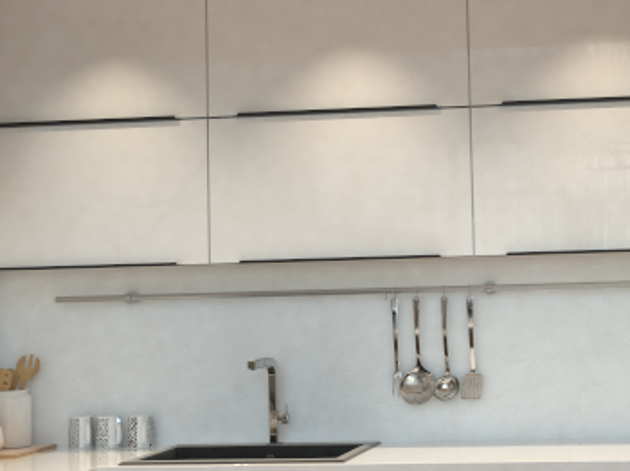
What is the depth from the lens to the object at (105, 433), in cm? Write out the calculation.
Opposite edges: (68, 433), (152, 433)
Real size across the line of sight ≈ 28.5 cm
Size in the image = 152 - 68 = 84 px
Focal length ≈ 1600 px
Distance = focal length * real size / size in the image = 1600 * 28.5 / 84 = 542.9 cm
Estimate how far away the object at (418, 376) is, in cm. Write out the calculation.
Opposite edges: (444, 293), (444, 399)
Real size across the line of sight ≈ 35.4 cm
Size in the image = 399 - 293 = 106 px
Distance = focal length * real size / size in the image = 1600 * 35.4 / 106 = 534.3 cm
